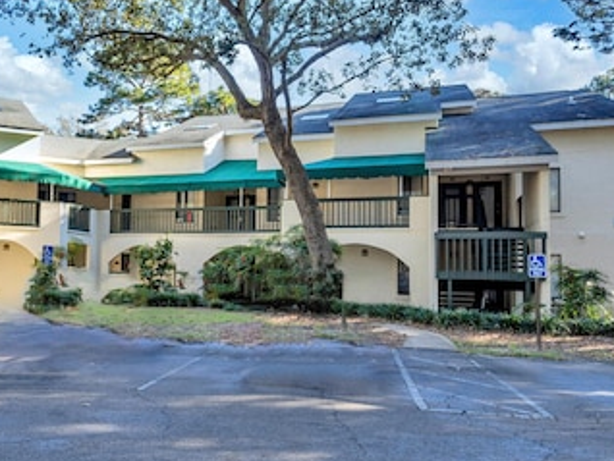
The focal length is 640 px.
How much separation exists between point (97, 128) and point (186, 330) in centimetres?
2749

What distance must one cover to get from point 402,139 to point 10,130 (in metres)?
14.2

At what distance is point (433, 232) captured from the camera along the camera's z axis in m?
19.8

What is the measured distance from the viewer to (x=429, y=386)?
9.03 m

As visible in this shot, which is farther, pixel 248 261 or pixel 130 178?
pixel 130 178

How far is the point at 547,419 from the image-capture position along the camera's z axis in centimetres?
740

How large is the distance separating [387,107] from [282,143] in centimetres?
667

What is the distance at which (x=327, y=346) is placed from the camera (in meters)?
12.6

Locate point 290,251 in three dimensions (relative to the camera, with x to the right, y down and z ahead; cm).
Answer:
(-56, 63, 1940)

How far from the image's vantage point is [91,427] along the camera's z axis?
5.79 m

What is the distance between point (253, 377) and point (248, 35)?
9.88m

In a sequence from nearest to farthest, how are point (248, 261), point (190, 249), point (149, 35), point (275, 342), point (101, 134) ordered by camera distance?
point (275, 342) < point (149, 35) < point (248, 261) < point (190, 249) < point (101, 134)

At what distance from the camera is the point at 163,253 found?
67.8 ft

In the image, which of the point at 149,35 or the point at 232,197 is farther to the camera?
the point at 232,197

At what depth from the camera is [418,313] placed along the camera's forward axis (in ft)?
57.3

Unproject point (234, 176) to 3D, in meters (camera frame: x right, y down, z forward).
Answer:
(-2.72, -2.00, 23.28)

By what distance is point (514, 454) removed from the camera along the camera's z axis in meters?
5.84

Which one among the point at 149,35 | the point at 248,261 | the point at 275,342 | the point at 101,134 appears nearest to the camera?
the point at 275,342

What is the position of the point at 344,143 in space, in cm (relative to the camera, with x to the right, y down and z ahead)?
(122, -306, 2279)

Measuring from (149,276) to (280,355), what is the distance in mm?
10451

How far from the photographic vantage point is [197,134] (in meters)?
25.3

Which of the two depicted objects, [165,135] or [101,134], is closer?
[165,135]

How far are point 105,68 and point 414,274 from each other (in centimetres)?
1125
